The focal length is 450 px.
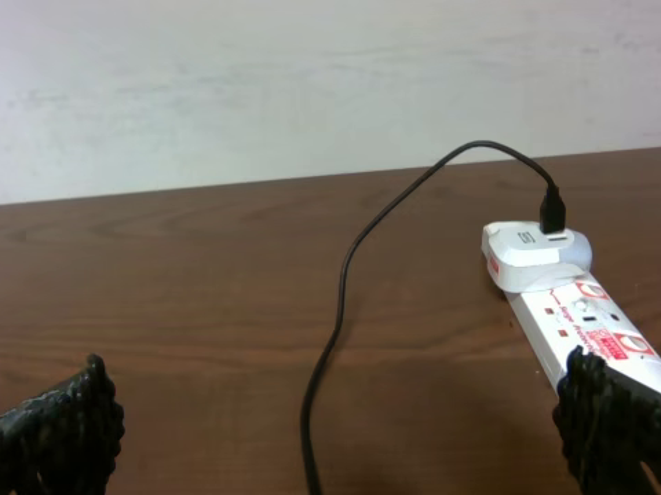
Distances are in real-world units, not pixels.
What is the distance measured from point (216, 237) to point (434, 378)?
0.976ft

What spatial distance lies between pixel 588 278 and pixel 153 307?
1.193 ft

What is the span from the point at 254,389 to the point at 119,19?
1.500 feet

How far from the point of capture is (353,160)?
603 mm

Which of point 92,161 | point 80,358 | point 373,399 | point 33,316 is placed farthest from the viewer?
point 92,161

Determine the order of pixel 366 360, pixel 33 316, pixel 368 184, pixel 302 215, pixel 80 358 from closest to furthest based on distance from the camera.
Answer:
pixel 366 360
pixel 80 358
pixel 33 316
pixel 302 215
pixel 368 184

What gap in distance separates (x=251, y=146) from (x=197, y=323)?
291 millimetres

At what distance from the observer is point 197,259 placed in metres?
0.47

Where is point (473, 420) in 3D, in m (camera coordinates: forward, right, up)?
(0.275, 0.088, -0.106)

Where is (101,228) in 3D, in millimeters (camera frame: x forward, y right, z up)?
(550, -284, 23)

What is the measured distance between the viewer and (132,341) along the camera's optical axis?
0.37m

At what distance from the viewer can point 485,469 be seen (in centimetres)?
24.7

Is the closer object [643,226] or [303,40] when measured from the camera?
[643,226]

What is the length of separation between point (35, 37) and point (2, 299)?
1.025 ft

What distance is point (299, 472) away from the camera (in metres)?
0.26

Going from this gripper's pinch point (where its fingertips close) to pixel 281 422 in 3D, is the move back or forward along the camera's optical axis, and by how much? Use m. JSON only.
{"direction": "forward", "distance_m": 0.193}

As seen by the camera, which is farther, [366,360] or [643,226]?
[643,226]

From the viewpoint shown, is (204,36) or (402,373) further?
(204,36)

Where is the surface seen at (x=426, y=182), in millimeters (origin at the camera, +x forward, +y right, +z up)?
(559, 119, 82)

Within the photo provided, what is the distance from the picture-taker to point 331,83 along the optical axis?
21.72 inches

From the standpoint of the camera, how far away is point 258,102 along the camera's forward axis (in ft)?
1.84

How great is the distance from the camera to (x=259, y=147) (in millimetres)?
593

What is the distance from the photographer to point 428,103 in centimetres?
56.3

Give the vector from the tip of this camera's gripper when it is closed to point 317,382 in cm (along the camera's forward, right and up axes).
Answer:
(21.7, -0.9, -6.0)

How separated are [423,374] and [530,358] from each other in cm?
7.6

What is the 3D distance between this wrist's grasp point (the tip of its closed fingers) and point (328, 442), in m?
0.20

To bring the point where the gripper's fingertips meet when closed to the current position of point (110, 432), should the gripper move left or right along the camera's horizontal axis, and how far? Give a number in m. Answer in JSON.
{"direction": "left", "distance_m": 0.046}
